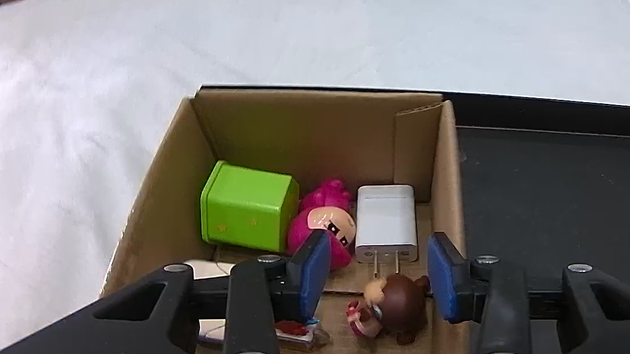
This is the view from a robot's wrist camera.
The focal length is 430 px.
1. How far back from the lens is the black tray? Roughly is fine.
About 27 centimeters from the camera.
2. From this photo, how wide is the green cube? Roughly is fine.
Just about 5 centimeters.
3. which is nearer, the brown-haired figurine or the white charger
The closer one is the brown-haired figurine.
